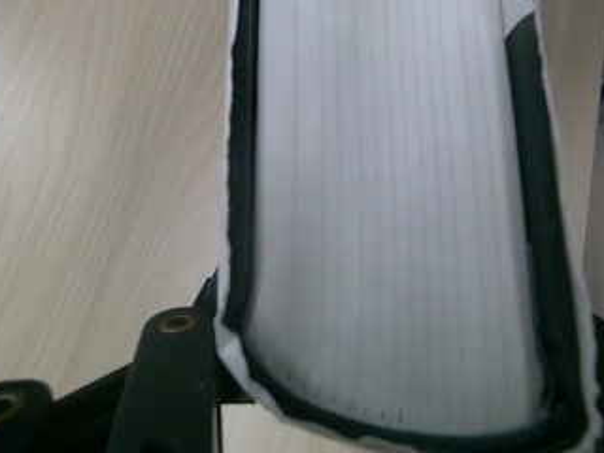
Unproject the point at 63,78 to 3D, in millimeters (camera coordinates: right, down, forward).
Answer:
(-173, -108, 301)

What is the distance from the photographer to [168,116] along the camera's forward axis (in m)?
0.29

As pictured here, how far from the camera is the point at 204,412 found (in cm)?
5.5

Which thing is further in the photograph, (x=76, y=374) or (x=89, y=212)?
(x=89, y=212)

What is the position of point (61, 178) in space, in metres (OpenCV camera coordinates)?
(-0.163, -0.033, 0.282)

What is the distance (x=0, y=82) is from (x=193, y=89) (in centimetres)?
14.3

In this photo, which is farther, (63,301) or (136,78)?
(136,78)

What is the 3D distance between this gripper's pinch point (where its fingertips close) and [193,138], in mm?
203

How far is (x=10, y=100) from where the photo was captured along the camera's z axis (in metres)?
0.30

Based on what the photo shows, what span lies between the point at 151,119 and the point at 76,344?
15.5cm

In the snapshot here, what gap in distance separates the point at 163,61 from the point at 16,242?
0.16 metres

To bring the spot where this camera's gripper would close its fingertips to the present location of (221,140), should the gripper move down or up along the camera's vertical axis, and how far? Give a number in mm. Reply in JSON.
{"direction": "up", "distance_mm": 66}

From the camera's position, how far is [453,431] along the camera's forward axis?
7.2 centimetres

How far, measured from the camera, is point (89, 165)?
283mm

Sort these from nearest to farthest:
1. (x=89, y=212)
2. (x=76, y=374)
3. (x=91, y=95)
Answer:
(x=76, y=374) → (x=89, y=212) → (x=91, y=95)

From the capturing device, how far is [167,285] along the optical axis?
10.19 inches

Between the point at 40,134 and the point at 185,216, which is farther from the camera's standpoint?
the point at 40,134

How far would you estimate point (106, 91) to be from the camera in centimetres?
29.6

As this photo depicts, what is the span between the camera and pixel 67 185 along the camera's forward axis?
11.03 inches

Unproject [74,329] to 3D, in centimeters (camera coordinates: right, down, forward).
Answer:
(-14.0, 6.4, 25.5)

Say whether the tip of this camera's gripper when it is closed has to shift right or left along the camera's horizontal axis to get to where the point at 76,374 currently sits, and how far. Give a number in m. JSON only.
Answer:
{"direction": "left", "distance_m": 0.148}

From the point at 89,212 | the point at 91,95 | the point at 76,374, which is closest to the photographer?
the point at 76,374

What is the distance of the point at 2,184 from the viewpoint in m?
0.28

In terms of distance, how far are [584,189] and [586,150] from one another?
0.03 m

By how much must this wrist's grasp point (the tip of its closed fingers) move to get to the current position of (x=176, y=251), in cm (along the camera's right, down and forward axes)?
(-9.3, 0.9, 15.1)

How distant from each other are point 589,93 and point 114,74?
1.102ft
